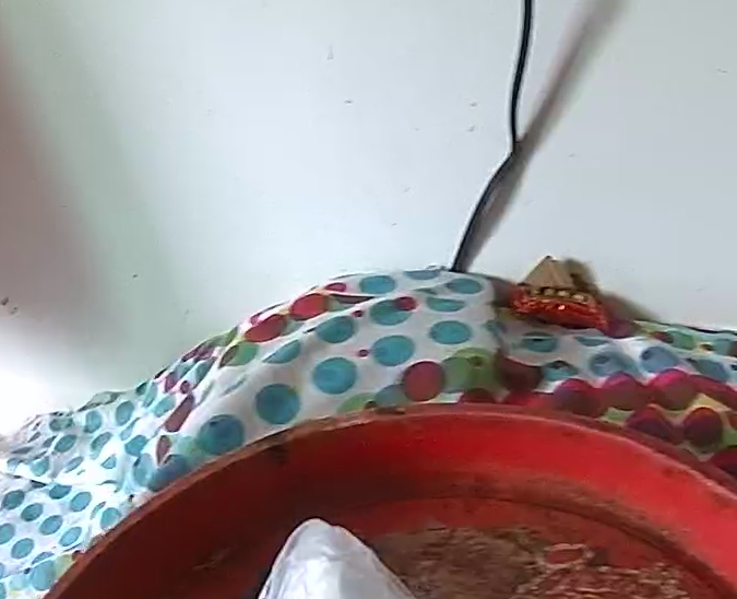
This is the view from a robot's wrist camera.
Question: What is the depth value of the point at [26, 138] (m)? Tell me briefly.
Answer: 0.506 m or so.

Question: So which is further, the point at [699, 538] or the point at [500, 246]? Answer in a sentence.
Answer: The point at [500, 246] is more distant.

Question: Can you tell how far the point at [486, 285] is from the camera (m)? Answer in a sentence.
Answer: It's roughly 0.440 m from the lens.

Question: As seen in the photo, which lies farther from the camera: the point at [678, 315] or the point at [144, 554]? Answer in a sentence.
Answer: The point at [678, 315] is more distant.

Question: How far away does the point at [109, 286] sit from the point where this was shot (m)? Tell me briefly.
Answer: Close to 0.565 m.

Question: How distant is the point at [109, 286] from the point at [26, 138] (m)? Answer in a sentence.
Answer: I'd say 0.155 m.

